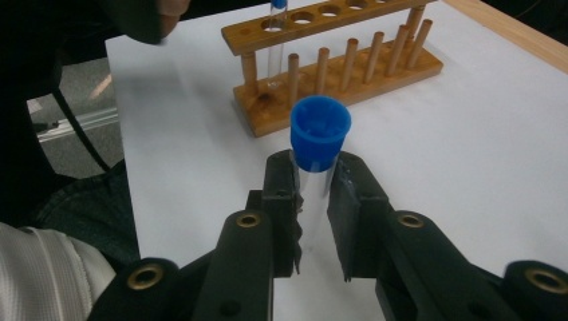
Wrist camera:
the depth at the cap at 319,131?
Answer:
2.8 in
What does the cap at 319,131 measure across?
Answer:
0.5 in
